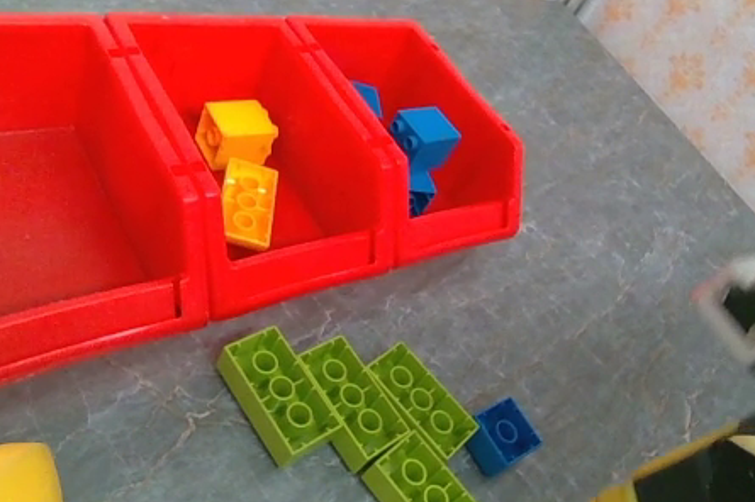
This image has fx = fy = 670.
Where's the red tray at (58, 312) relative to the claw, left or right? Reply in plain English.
Relative to the end effector, the red tray at (58, 312) falls on the left.
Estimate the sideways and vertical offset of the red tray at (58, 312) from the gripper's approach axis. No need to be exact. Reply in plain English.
The sideways and vertical offset from the gripper's axis to the red tray at (58, 312) is 0.14m left and 0.08m down.
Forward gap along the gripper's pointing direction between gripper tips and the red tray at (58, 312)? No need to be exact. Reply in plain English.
Along the tool axis, the red tray at (58, 312) sits beyond the tool tip by 0.17m.
